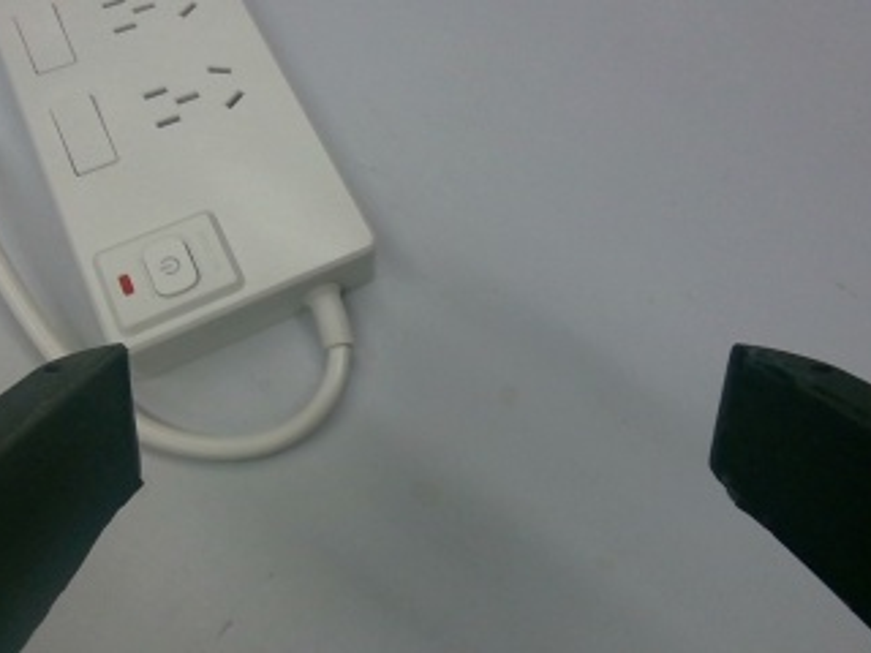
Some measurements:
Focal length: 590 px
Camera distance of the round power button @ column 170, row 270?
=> approx. 17.3 cm
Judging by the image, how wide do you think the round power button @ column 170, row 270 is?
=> approx. 1.3 cm
